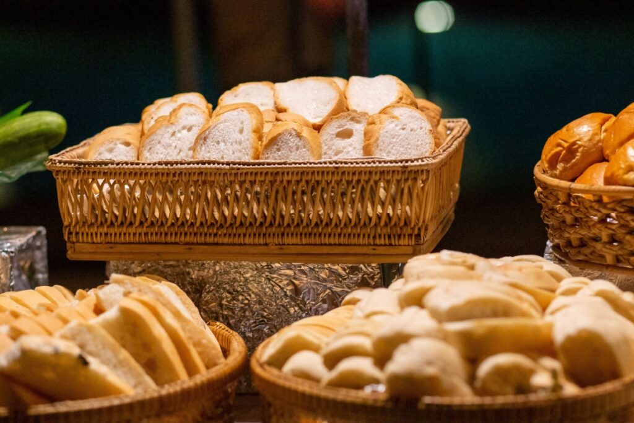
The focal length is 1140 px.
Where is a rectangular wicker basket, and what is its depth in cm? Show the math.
Pixel: (259, 205)
Opposite edges: (62, 211), (455, 202)
Size in the image = √((455 − 62)² + (211 − 202)²) = 393 px
Real size ≈ 41.6 cm
Depth = focal length × real size ÷ size in the image = 1140 × 41.6 ÷ 393 = 120.7 cm
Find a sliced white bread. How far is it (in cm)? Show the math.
Pixel: (108, 353)
Opposite edges: (69, 324), (152, 388)
Size in the image = √((152 − 69)² + (388 − 324)²) = 105 px
Real size ≈ 8.9 cm
Depth = focal length × real size ÷ size in the image = 1140 × 8.9 ÷ 105 = 96.6 cm
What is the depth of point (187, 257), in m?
1.237
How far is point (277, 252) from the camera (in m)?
1.213
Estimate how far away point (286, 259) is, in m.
1.216
